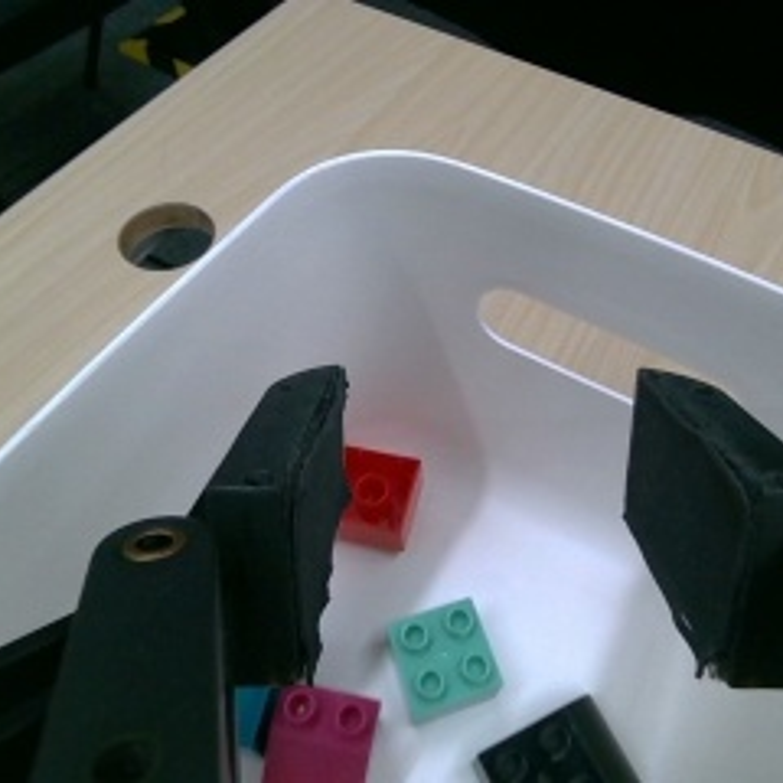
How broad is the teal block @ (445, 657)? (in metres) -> The teal block @ (445, 657): about 0.032 metres.
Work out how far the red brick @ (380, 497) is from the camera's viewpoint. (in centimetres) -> It's about 26.6 centimetres away.
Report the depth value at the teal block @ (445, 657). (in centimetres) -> I'd say 24.0 centimetres.
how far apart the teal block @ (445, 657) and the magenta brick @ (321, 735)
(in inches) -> Estimated: 1.9 inches.
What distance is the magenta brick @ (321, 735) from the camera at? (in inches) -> 8.4 inches from the camera.
